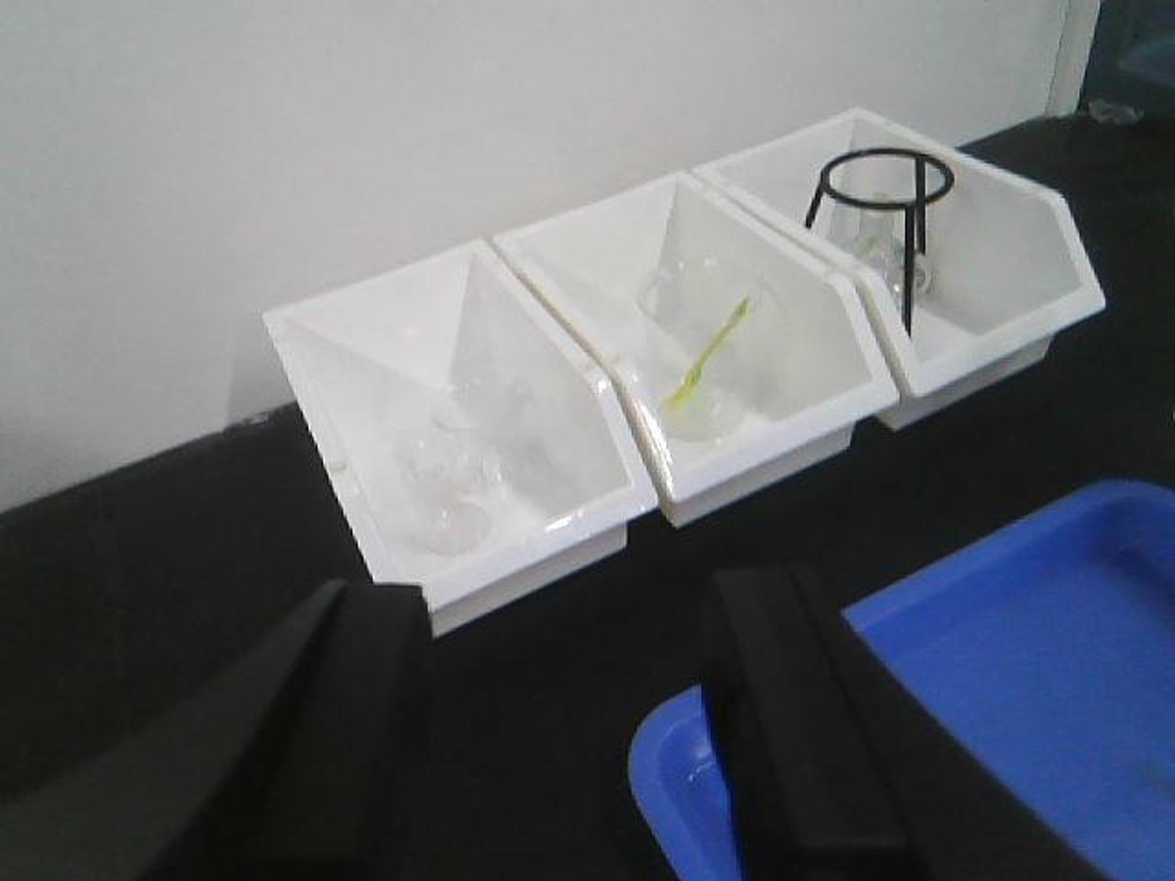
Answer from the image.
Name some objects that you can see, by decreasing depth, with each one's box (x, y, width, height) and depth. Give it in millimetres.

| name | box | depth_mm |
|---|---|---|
| black ring stand | [804, 147, 151, 187] | 641 |
| white plastic bin | [494, 173, 402, 352] | 611 |
| white plastic bin | [696, 108, 409, 320] | 605 |
| clear plastic cup | [637, 257, 132, 183] | 594 |
| white plastic bin | [264, 242, 391, 391] | 574 |
| clear plastic cup | [397, 407, 104, 149] | 570 |
| blue plastic tray | [846, 481, 329, 400] | 458 |
| blue plastic tray | [628, 686, 114, 195] | 417 |

